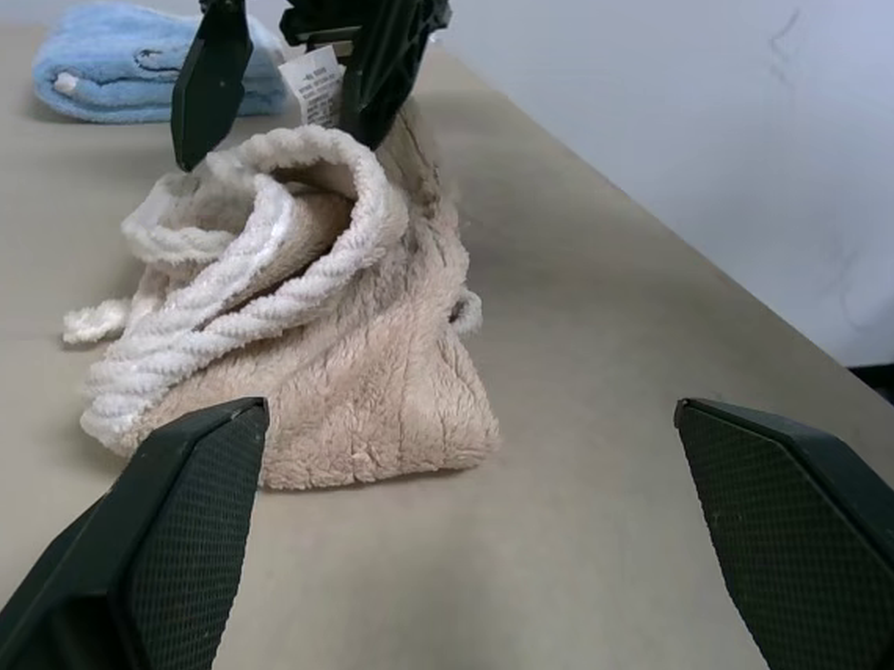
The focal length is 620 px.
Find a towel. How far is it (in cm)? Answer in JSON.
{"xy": [316, 350], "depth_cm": 16.6}
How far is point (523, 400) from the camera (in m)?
0.193
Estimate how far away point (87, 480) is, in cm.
15.0
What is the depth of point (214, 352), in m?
0.153
